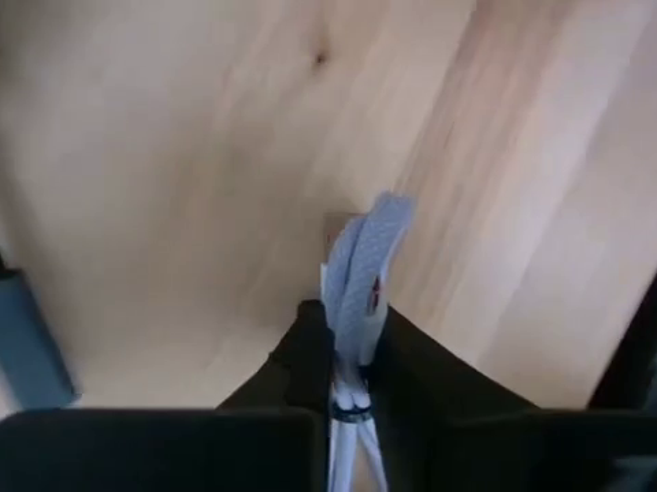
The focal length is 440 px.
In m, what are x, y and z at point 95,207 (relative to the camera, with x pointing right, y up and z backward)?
(-0.050, 0.008, -0.093)

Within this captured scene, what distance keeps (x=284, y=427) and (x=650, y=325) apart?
151mm

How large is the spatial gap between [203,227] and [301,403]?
0.177 ft

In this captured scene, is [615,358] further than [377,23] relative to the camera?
Yes

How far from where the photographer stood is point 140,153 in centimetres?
9.3

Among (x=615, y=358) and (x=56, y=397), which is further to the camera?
(x=615, y=358)

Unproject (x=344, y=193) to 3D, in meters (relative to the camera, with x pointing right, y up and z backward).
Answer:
(0.004, 0.013, -0.108)

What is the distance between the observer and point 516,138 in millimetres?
118

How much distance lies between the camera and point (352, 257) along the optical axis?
10.0 cm

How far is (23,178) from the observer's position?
3.45 inches

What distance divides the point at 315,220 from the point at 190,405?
0.185 ft

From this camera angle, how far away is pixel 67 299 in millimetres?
96

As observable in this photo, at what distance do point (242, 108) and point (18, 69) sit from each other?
1.74 inches

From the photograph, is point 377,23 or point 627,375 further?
point 627,375

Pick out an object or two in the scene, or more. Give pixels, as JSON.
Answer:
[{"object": "dark tie band", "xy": [351, 414]}, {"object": "light lavender bundled USB-C cable", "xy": [368, 253]}]

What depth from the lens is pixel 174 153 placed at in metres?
0.095

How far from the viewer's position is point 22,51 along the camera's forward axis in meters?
0.083

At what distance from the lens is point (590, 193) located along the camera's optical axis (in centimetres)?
12.9
